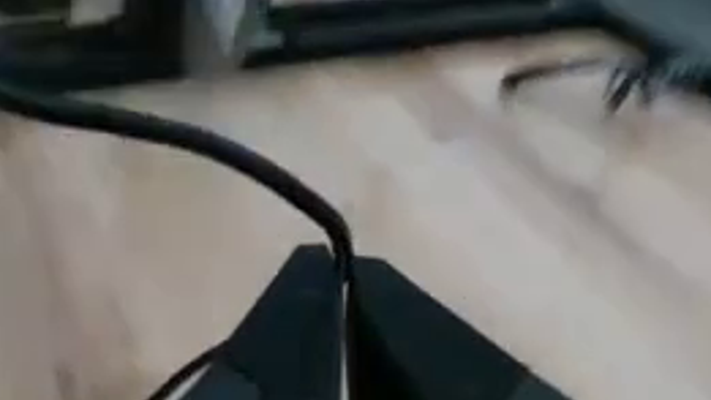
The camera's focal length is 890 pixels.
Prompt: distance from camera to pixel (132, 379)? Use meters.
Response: 0.373

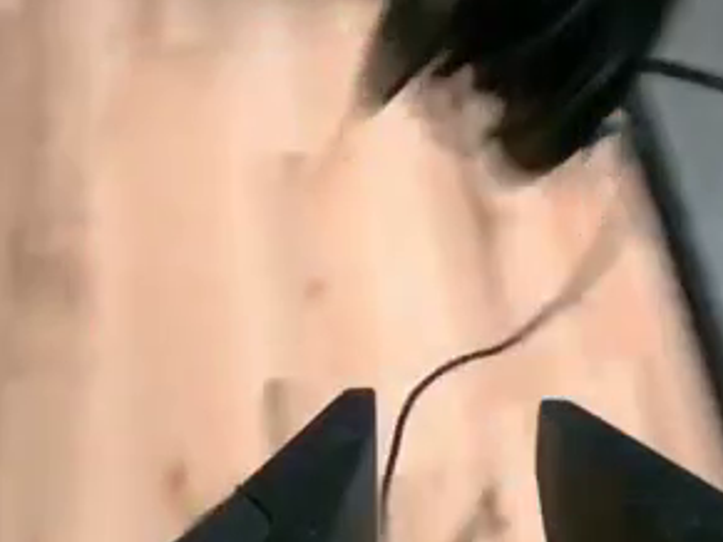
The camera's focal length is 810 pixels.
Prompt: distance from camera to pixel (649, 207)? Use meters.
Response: 0.674

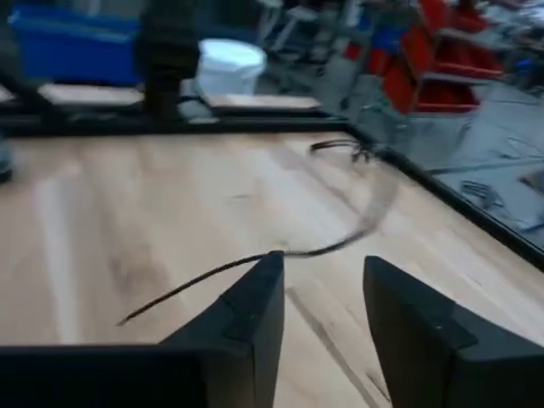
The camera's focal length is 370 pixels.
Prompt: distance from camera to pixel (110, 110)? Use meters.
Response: 0.542

